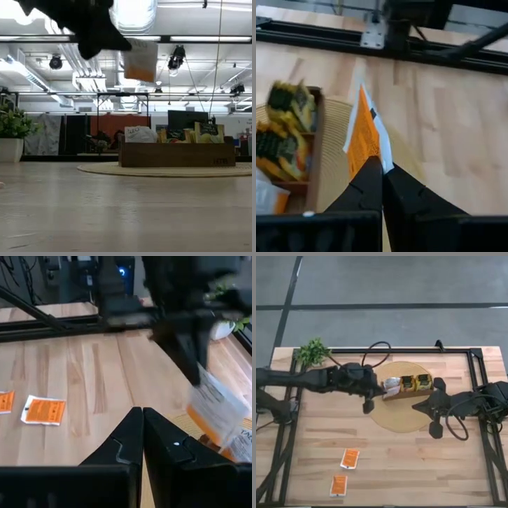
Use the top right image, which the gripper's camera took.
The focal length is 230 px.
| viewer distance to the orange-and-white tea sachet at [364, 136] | 11.0 centimetres |
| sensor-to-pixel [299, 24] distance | 55.4 centimetres |
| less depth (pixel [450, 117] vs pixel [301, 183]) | pixel [301, 183] |
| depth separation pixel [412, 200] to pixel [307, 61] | 43.0 centimetres |
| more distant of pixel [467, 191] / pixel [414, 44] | pixel [414, 44] |
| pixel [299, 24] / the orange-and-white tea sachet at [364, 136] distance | 55.2 centimetres |
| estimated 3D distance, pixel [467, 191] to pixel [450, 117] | 15.1 centimetres |
